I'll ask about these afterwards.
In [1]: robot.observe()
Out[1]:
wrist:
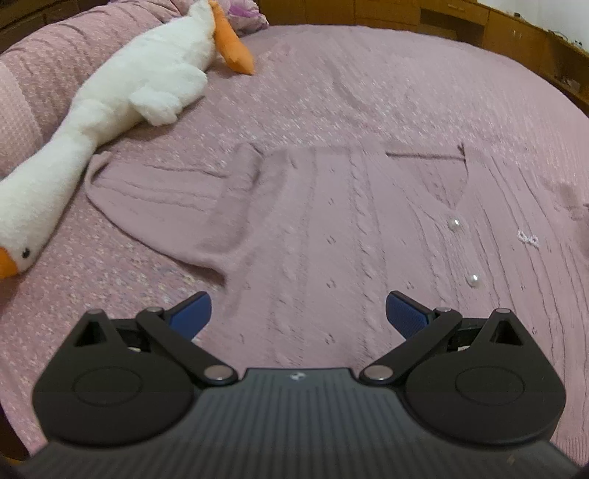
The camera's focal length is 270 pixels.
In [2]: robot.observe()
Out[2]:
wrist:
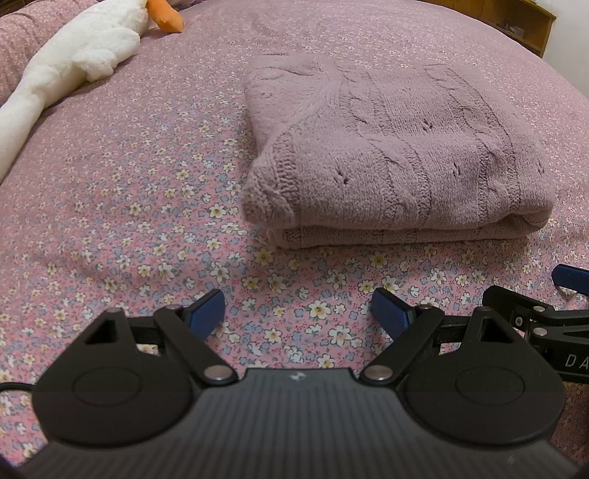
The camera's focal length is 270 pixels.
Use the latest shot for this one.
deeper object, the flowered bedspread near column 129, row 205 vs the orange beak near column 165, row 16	orange beak
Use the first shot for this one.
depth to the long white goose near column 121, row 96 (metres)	0.396
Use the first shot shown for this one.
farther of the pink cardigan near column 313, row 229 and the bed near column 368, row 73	bed
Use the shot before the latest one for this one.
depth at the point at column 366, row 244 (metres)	0.259
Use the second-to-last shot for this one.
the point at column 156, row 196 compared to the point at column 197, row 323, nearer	point at column 197, row 323
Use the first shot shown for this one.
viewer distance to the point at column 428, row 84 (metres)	0.542
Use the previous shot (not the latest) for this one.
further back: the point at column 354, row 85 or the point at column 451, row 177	point at column 354, row 85
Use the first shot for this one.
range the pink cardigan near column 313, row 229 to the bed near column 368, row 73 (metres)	0.503
